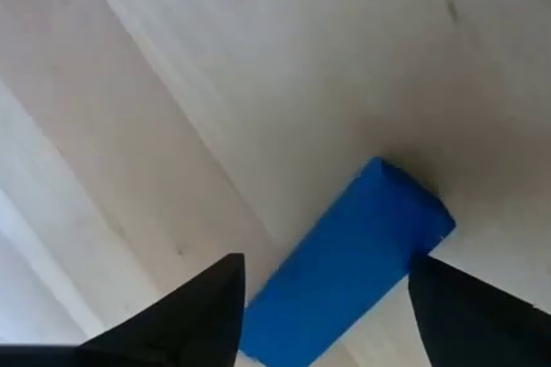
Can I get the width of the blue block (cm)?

approximately 3 cm

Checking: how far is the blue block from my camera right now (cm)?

approximately 11 cm

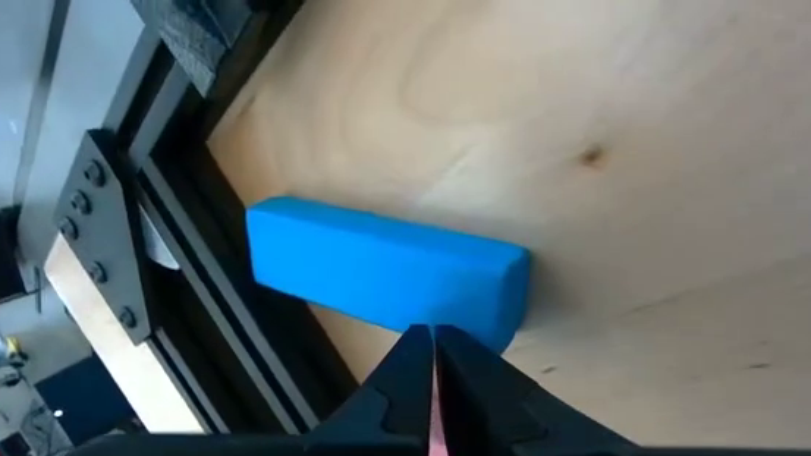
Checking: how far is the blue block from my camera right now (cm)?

approximately 11 cm

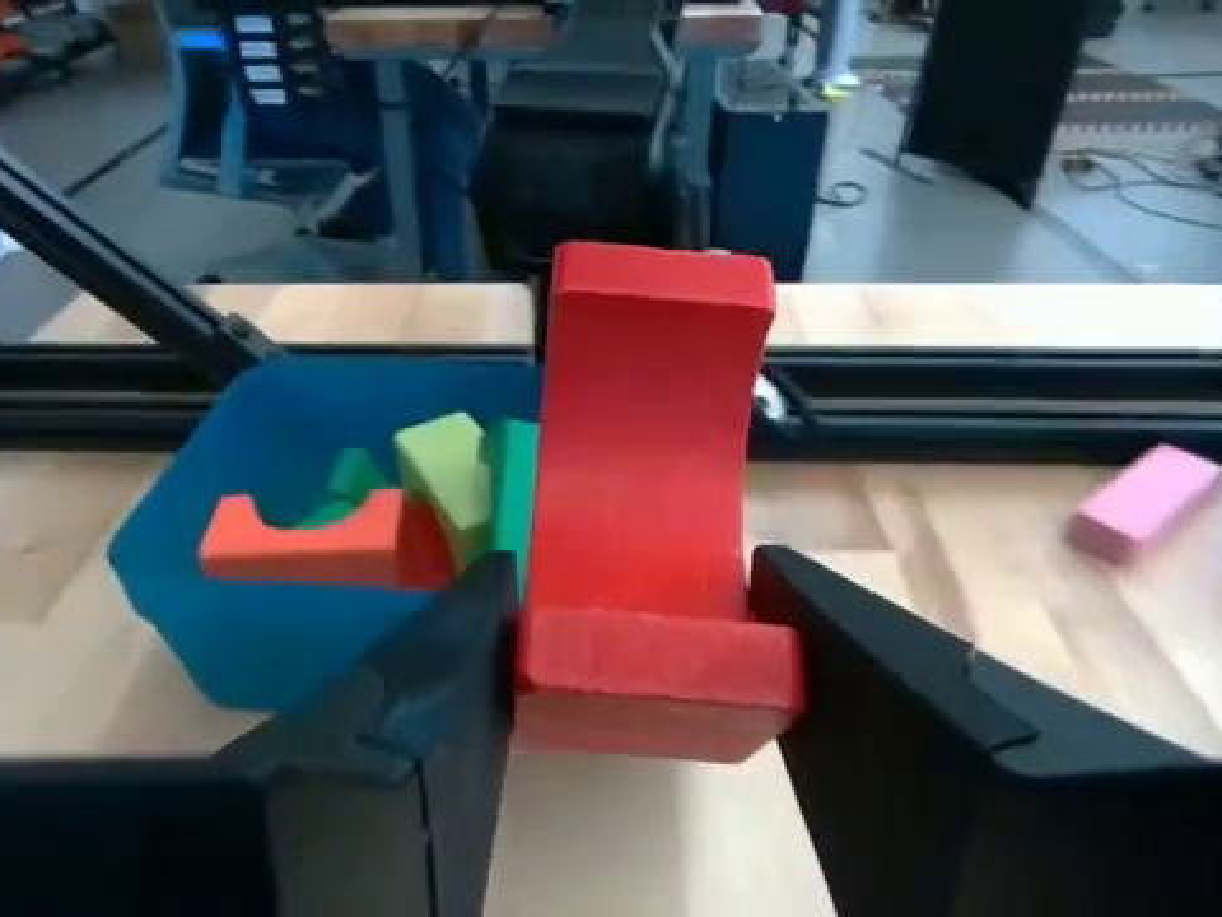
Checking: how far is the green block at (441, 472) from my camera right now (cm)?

approximately 28 cm

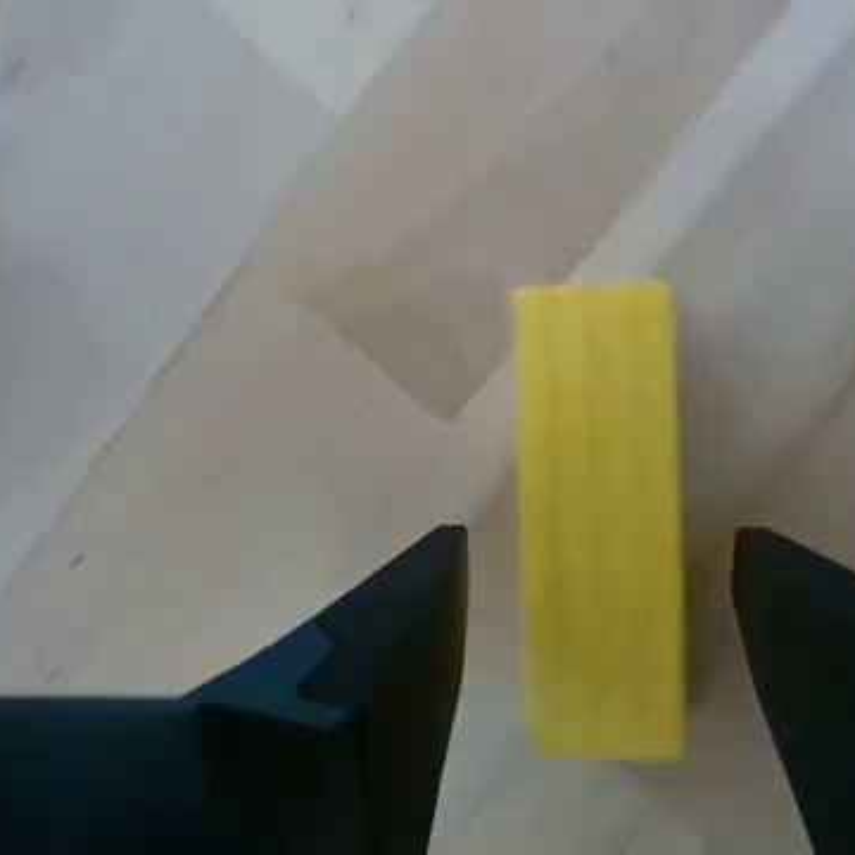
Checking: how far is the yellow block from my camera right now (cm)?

approximately 11 cm

